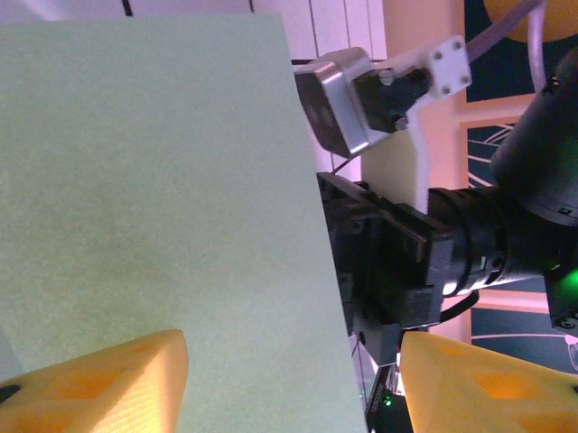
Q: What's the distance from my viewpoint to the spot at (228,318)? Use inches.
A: 4.2 inches
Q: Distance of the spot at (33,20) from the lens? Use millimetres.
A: 111 millimetres
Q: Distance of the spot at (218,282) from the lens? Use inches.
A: 4.1 inches
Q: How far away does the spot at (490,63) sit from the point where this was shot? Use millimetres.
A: 549 millimetres
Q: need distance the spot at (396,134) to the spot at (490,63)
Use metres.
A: 0.519 metres
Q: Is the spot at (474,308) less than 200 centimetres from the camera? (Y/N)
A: Y
